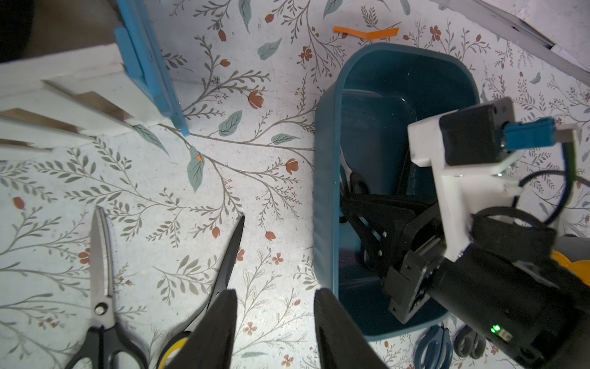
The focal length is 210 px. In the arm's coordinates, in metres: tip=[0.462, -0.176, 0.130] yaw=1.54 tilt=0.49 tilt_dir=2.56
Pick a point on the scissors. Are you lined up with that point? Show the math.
Scissors: pixel (107, 341)
Going straight down, the gripper lands at: (250, 227)
Gap right in the picture ~ -0.128 m
Gap up in the picture ~ -0.083 m
Picture right, in the arm's axes = (cos(yaw), sin(yaw)) = (cos(1.54), sin(1.54)) = (0.031, 1.000)
Picture up, in the arm's axes = (-sin(yaw), cos(yaw)) = (-1.000, 0.031)
Move = gap right * picture right + gap up * picture up = -0.128 * (0.031, 1.000) + (-0.083) * (-1.000, 0.031) = (0.079, -0.131) m
New position = tip + move = (0.462, -0.176) + (0.079, -0.131) = (0.541, -0.307) m
Distance to move = sqrt(0.079**2 + (-0.131)**2) = 0.153 m
Lined up (within 0.02 m)? 0.153 >= 0.02, so no
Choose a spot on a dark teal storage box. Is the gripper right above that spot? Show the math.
Dark teal storage box: pixel (396, 85)
Going straight down, the gripper lands at: (250, 227)
Gap right in the picture ~ 0.169 m
Gap up in the picture ~ 0.147 m
Picture right, in the arm's axes = (cos(yaw), sin(yaw)) = (cos(1.54), sin(1.54)) = (0.031, 1.000)
Picture up, in the arm's axes = (-sin(yaw), cos(yaw)) = (-1.000, 0.031)
Move = gap right * picture right + gap up * picture up = 0.169 * (0.031, 1.000) + 0.147 * (-1.000, 0.031) = (-0.142, 0.174) m
New position = tip + move = (0.462, -0.176) + (-0.142, 0.174) = (0.320, -0.002) m
Distance to move = sqrt((-0.142)**2 + 0.174**2) = 0.225 m
Lined up (within 0.02 m)? 0.225 >= 0.02, so no
